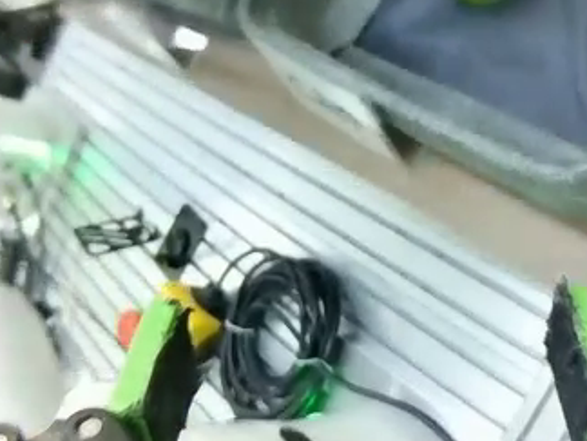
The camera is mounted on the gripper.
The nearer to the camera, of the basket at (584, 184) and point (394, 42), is the basket at (584, 184).
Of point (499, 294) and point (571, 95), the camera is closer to point (571, 95).
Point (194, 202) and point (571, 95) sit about 0.513 m from each other.
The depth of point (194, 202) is 0.779 m.
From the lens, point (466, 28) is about 0.406 m away.
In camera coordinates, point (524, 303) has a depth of 0.495 m.
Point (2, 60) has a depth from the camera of 2.330 m.
